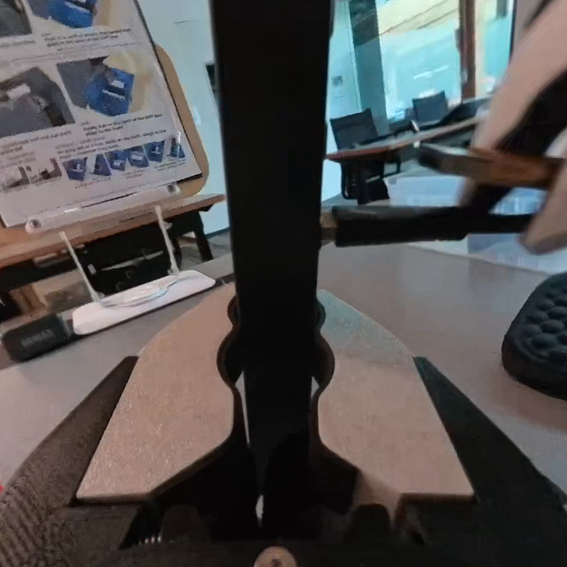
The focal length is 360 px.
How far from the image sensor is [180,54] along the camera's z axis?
4.497 meters

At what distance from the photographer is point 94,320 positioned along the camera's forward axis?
1.828ft

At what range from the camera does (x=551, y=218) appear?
85 millimetres

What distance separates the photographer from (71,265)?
1717mm

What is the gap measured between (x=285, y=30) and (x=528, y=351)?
25.8 cm

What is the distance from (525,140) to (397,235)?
0.132 feet

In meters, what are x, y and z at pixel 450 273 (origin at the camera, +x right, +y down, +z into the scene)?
(0.200, -0.008, 0.441)

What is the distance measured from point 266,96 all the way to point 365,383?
6.5cm

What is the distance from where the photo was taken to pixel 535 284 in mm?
369

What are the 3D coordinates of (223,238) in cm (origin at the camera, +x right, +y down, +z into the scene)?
(-76.6, -54.6, 478.7)

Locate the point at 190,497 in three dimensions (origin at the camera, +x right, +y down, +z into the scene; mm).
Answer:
(-17, 39, 62)

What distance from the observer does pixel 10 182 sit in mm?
502

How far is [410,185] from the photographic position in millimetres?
517

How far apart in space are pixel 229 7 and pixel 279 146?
0.080 feet

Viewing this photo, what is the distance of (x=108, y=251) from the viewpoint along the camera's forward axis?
1.761 metres

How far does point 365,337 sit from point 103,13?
66.9 centimetres

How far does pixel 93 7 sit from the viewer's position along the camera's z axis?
21.92 inches
